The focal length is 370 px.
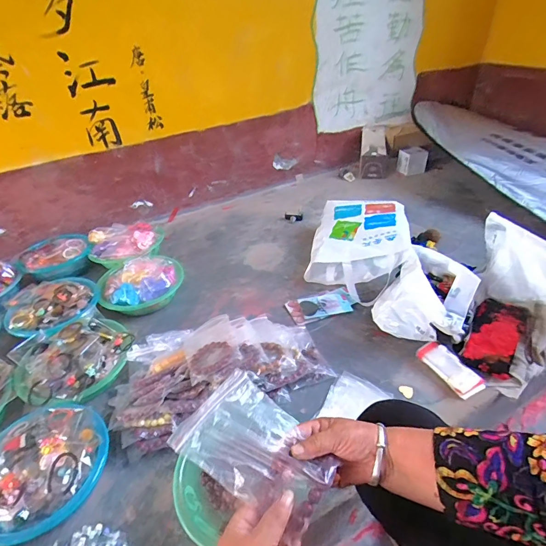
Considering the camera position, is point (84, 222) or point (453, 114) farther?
point (453, 114)

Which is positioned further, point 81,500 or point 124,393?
point 124,393

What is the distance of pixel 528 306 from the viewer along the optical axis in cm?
89.4

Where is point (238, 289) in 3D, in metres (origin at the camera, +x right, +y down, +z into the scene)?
(-0.106, 0.051, 1.114)

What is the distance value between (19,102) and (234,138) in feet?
2.430

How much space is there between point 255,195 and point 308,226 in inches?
15.79

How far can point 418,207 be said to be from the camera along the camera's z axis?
56.05 inches

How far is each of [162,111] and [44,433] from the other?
5.998 ft

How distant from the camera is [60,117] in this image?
1174 mm

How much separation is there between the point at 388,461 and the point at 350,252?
695 millimetres

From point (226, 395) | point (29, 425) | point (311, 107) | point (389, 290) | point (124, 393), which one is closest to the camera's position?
point (226, 395)

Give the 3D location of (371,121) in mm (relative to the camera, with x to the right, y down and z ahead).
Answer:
(490, -753, 1815)

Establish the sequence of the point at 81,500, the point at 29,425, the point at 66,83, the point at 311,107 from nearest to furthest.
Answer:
the point at 81,500, the point at 29,425, the point at 66,83, the point at 311,107

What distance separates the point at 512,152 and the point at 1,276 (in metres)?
1.895

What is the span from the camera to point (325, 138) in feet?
5.721

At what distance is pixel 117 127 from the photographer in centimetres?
126.7

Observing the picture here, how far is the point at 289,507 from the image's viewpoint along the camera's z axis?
14.38 inches

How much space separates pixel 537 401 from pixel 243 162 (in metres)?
1.327

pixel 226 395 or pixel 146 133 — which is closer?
pixel 226 395

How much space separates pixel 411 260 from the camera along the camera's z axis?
952 millimetres

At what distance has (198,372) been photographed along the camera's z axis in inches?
28.98

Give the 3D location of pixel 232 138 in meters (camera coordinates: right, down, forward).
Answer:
(-0.168, -0.563, 1.523)

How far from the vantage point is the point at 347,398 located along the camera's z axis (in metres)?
0.784
